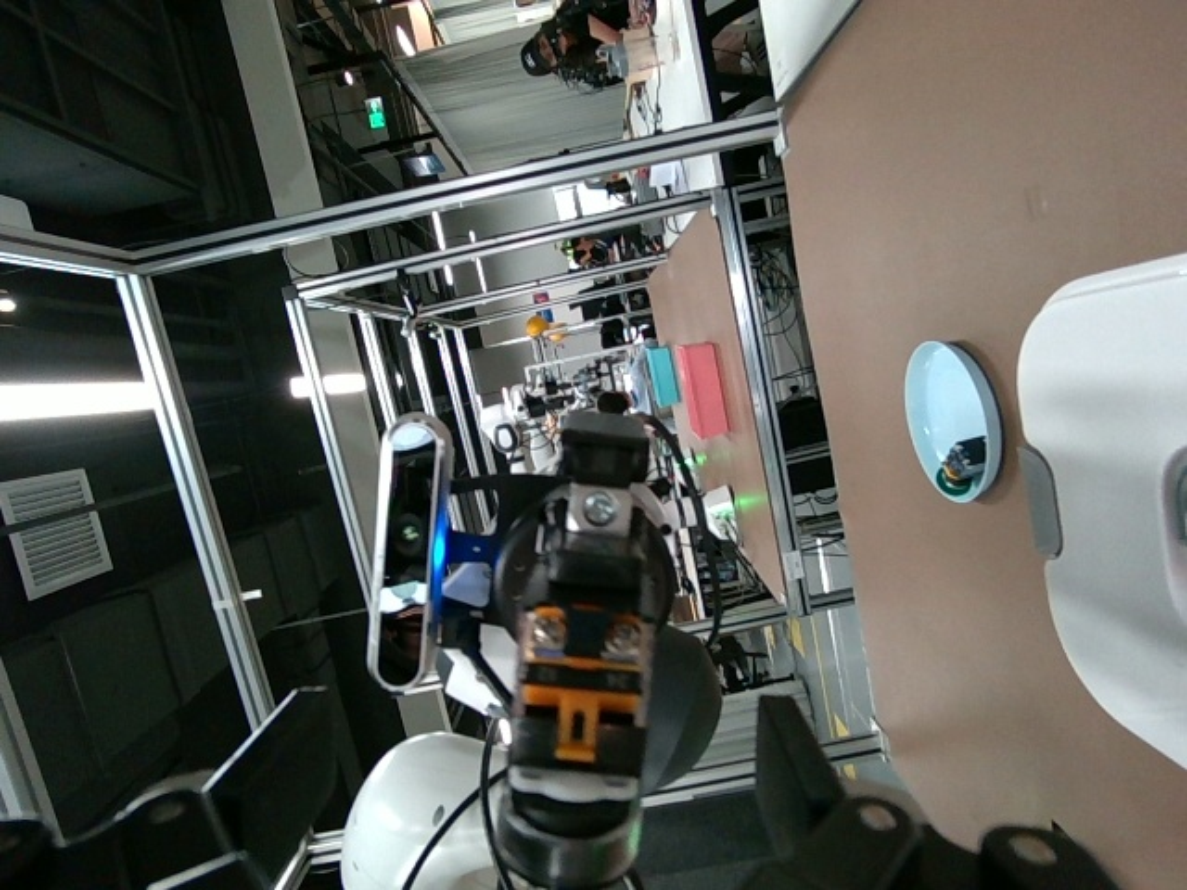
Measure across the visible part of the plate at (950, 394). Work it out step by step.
Actual size ≈ 17.6 cm
Opposite edges: (936, 342), (971, 499)
Size in the image = √((971 − 936)² + (499 − 342)²) = 161 px
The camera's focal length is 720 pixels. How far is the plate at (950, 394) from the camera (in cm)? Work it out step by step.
Distance from the camera = focal length × actual size / size in the image = 720 × 17.6 / 161 = 78.7 cm
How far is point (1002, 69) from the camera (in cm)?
60.4
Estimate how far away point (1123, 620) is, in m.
0.350
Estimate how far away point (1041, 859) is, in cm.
9.3
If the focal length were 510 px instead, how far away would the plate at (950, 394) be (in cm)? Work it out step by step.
Distance from the camera = focal length × actual size / size in the image = 510 × 17.6 / 161 = 55.8 cm
